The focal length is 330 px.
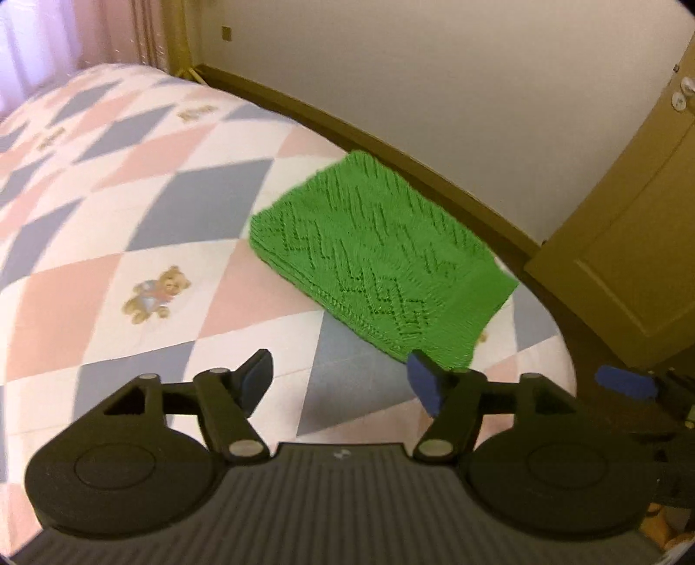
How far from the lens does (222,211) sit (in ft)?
1.210

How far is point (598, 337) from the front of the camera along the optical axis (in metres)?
1.080

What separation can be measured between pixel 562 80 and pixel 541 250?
2.124 ft

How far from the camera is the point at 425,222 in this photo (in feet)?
1.295

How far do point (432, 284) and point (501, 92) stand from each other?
930mm

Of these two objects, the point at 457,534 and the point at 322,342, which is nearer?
the point at 457,534

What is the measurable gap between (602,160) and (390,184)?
0.940 meters

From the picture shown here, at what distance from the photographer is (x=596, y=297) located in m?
0.995

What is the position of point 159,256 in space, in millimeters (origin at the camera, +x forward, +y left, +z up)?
(322, 207, 23)

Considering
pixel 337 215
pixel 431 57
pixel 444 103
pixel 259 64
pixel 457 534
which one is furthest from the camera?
pixel 259 64

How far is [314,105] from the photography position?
1392mm

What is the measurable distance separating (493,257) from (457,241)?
5.2cm

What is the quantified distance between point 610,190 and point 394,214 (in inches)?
35.14

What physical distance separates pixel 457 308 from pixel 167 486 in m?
0.336

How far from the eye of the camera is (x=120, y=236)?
314mm

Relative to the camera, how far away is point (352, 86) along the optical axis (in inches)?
47.33

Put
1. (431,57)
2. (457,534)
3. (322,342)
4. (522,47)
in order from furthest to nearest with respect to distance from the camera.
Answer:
1. (431,57)
2. (522,47)
3. (322,342)
4. (457,534)

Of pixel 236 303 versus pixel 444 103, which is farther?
pixel 444 103

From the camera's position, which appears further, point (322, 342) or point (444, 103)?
point (444, 103)

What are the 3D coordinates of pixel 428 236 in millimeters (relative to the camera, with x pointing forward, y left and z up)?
(380, -103, 50)

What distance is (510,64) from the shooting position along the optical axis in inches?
30.42

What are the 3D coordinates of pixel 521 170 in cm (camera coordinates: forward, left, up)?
(103.7, -66.8, 40.1)

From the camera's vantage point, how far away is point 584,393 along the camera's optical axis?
37.32 inches
